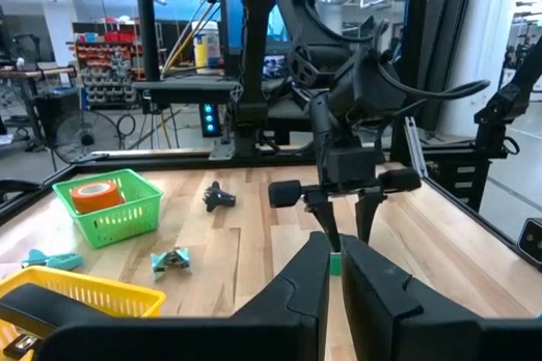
(1) In the picture, is moving to the green basket @ (110, 224) from the centre a move towards or away from the left edge?
Solution: towards
(2) Turning the image 90 degrees counterclockwise, in which half would the green basket @ (110, 224) land, top or bottom?
Solution: bottom
